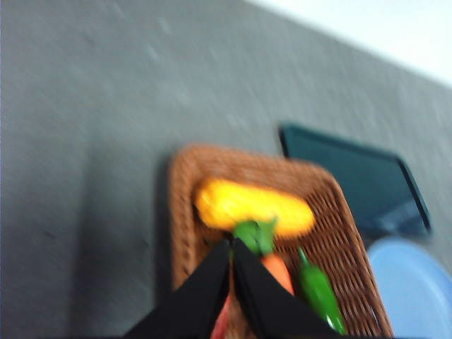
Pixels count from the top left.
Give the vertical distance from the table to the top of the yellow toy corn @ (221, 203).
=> Its top is 63 millimetres up.
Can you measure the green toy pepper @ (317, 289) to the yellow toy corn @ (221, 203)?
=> Close to 122 millimetres.
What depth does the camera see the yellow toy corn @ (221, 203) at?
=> The depth is 280 millimetres.
